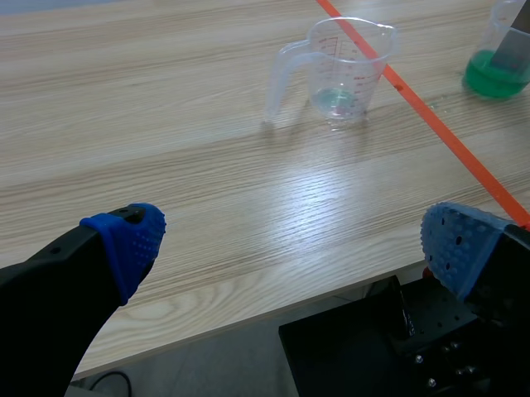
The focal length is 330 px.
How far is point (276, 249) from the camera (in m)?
0.295
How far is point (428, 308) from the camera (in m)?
0.474
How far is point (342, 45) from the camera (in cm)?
38.7
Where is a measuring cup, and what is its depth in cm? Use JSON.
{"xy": [346, 66], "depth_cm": 32.3}
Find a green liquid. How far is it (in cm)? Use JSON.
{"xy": [492, 82], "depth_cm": 40.6}
